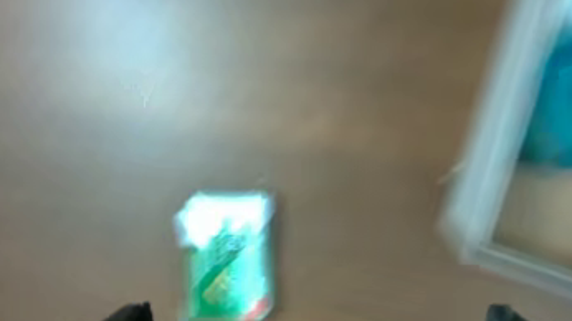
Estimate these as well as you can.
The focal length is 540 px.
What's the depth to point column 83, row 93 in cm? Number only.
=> 42.6
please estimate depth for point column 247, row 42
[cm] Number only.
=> 40.0
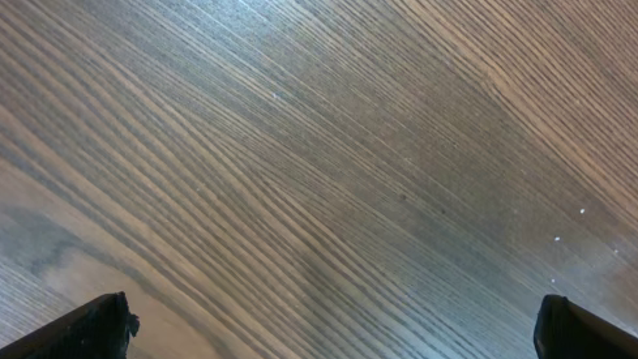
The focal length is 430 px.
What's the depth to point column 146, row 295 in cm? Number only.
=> 28.6
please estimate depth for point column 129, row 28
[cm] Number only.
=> 23.9
